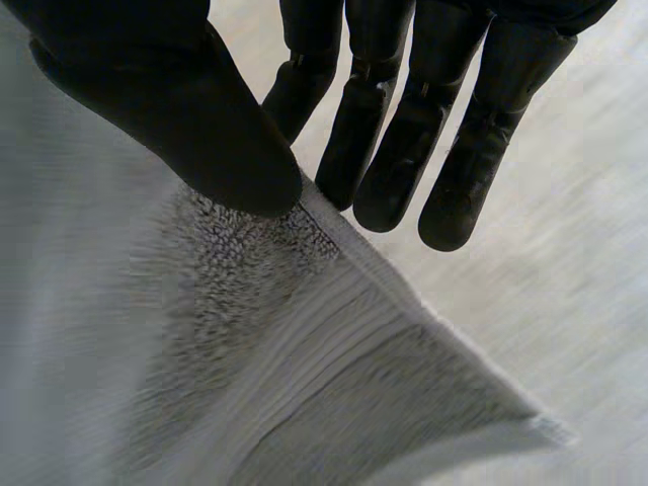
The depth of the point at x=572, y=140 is 53 cm.
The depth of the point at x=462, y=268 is 54 cm.
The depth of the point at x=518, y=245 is 53 cm.
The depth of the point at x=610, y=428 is 45 cm.
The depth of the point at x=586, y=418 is 46 cm.
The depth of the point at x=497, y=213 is 54 cm.
